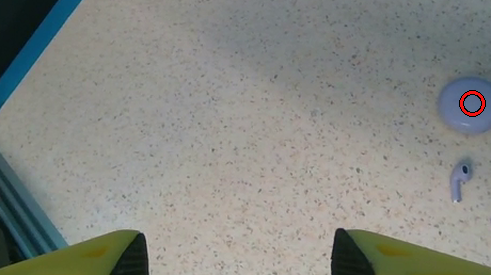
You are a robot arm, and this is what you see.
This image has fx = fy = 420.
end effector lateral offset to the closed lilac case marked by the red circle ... 0.194 metres to the right
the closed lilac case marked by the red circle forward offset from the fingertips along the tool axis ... 0.235 metres
